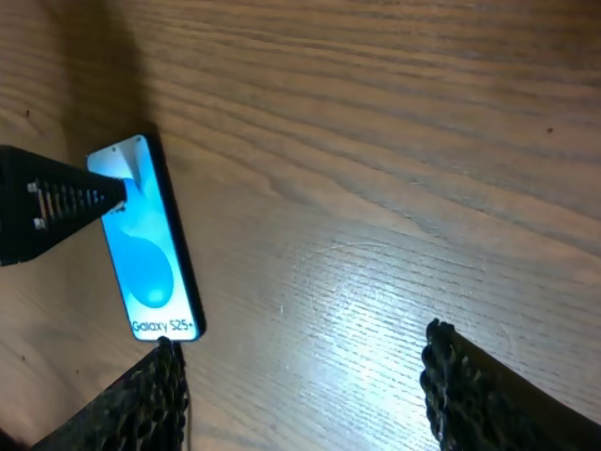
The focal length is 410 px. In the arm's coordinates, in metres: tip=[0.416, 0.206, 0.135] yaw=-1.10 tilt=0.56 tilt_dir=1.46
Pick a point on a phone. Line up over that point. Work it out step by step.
Phone: at (144, 233)
Spot straight below the gripper: (413, 257)
Error right in the picture ≈ -0.194 m
Error up in the picture ≈ 0.000 m
Picture right, in the arm's axes = (cos(yaw), sin(yaw)) = (cos(-1.10), sin(-1.10)) = (0.454, -0.891)
Picture up, in the arm's axes = (-sin(yaw), cos(yaw)) = (0.891, 0.454)
Move = error right × picture right + error up × picture up = -0.194 × (0.454, -0.891) + 0.000 × (0.891, 0.454) = (-0.088, 0.173) m
Target = tip + move = (0.416, 0.206) + (-0.088, 0.173) = (0.328, 0.379) m
Distance to move = √((-0.088)² + 0.173²) = 0.194 m
Lined up already (within 0.02 m)? 0.194 ≥ 0.02, so no
